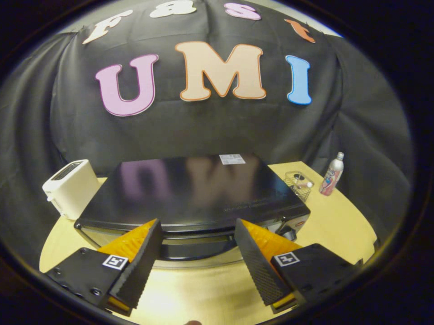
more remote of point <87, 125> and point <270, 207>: Point <87, 125>.
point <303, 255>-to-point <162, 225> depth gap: 0.097 m.
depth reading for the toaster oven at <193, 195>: 0.220 m.
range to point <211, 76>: 0.496 m.
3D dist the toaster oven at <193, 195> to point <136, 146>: 0.521 m.
